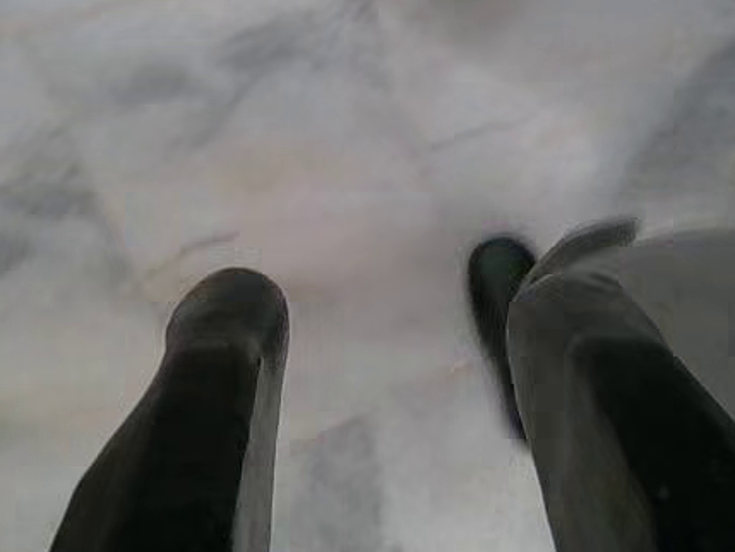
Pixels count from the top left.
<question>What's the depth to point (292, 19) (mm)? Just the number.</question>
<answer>559</answer>
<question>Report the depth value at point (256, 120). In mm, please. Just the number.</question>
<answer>570</answer>
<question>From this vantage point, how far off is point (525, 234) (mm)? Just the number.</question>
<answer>576</answer>
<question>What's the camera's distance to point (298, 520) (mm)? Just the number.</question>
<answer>616</answer>
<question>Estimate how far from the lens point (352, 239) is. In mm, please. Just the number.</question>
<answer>581</answer>
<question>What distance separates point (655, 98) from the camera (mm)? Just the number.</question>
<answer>561</answer>
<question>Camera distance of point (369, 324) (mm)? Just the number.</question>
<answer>589</answer>
